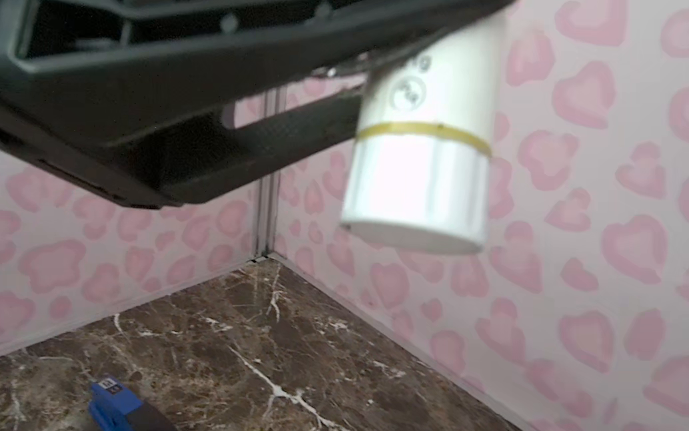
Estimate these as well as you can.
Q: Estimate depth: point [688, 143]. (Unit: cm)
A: 45.5cm
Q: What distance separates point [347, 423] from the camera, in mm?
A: 528mm
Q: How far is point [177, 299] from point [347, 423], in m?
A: 0.323m
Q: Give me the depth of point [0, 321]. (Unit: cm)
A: 58.7cm
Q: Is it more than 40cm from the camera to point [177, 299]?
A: yes
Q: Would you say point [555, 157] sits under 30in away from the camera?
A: yes
